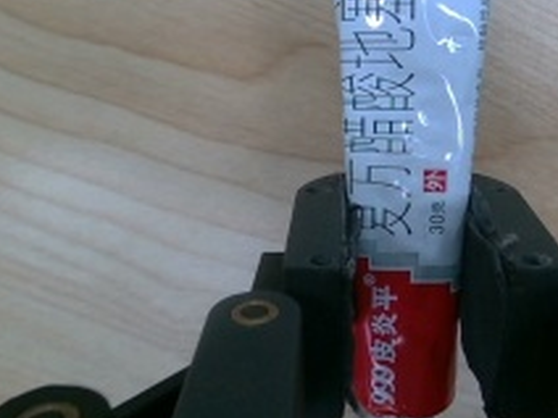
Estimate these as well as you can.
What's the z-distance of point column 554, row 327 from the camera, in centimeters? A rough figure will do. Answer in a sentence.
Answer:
It's 7 centimetres away.
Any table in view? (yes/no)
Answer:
yes
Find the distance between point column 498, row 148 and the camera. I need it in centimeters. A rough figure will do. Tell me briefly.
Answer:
12 centimetres.
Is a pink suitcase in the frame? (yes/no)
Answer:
no
